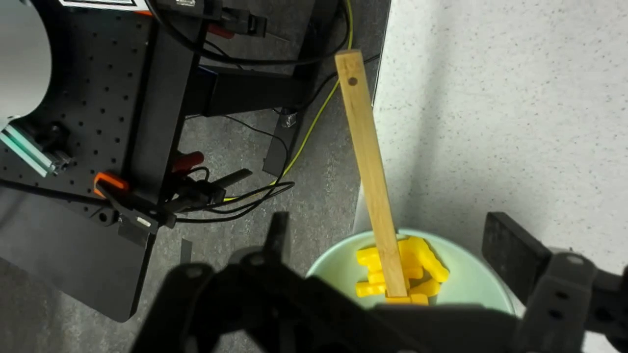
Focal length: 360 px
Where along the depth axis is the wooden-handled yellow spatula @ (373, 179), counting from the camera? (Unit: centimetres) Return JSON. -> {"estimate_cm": 24}
